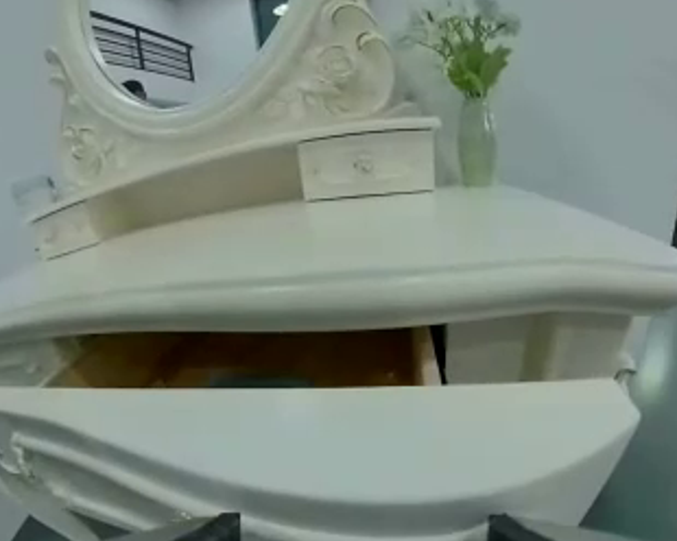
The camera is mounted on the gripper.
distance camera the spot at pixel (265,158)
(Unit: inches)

18.7 in from the camera.

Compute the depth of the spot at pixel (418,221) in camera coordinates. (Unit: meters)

Maybe 0.256 m.

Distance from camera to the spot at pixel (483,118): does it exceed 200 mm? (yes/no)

Yes

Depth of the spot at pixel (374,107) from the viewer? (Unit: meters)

0.504 m or so.

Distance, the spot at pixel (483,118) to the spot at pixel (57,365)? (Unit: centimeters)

Around 58.9 cm.

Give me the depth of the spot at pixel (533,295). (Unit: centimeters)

The camera is 14.9 cm from the spot at pixel (533,295).

